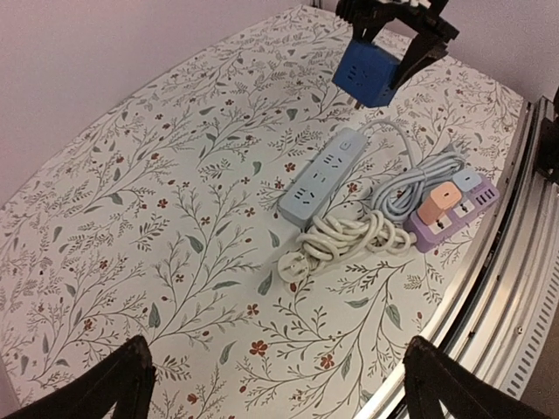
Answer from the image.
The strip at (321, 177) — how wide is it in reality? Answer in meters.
0.050
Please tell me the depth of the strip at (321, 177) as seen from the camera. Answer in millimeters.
390
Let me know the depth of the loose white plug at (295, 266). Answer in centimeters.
30.7
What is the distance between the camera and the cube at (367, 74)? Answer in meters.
0.290
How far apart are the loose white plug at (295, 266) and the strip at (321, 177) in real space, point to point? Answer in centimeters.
13.6
